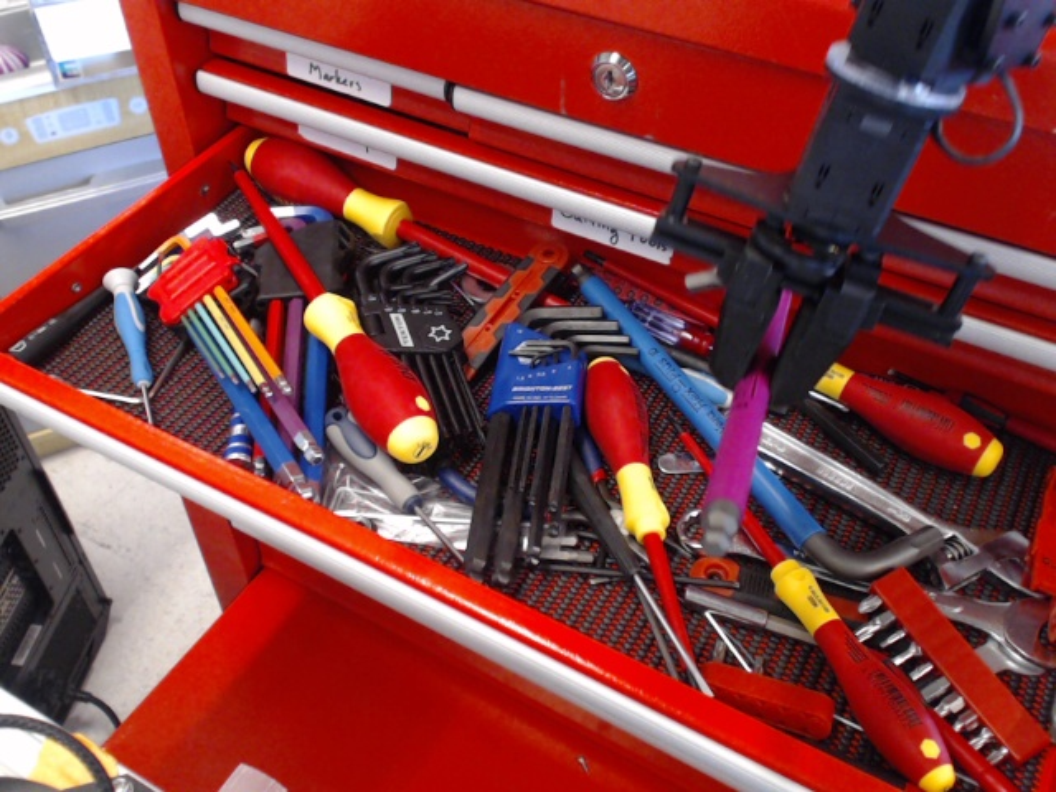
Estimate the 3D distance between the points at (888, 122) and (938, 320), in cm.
6.8
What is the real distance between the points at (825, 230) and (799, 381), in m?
0.054
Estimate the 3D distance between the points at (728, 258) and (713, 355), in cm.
3.3
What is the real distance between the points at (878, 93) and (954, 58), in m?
0.023
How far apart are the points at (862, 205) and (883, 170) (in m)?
0.012
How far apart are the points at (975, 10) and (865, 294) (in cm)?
8.4
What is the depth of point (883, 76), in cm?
27.7
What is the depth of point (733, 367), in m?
0.335
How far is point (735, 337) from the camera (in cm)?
32.8
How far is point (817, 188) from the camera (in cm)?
29.8
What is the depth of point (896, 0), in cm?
27.0
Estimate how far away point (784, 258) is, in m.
0.320
